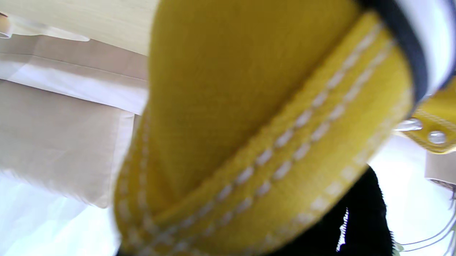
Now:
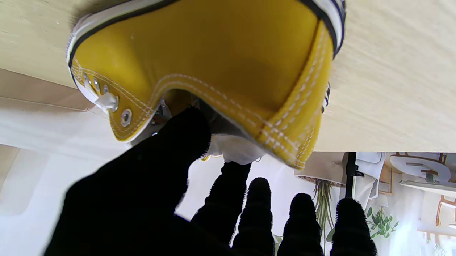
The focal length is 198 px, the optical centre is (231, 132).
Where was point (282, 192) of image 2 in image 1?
[409, 198]
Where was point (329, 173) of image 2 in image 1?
out of view
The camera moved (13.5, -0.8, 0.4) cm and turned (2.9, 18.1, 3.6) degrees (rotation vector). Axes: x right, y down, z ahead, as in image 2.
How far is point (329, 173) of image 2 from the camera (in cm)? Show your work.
Match in image 1: out of view, so can't triangulate
Depth by eye ≈ 66.5 cm
